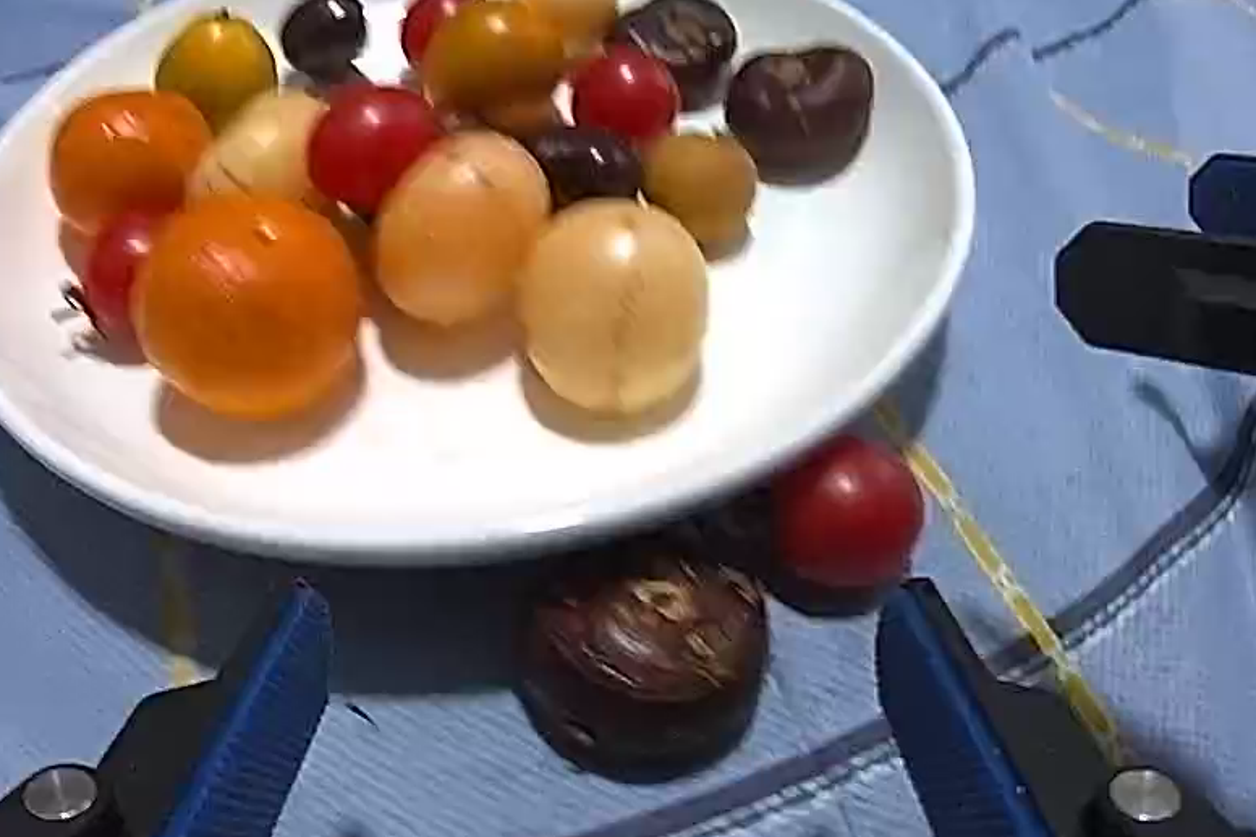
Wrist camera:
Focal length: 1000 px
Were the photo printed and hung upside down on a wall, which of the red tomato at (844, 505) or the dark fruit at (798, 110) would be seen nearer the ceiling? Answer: The red tomato
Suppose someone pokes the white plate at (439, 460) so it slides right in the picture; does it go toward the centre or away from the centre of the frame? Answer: Toward the centre
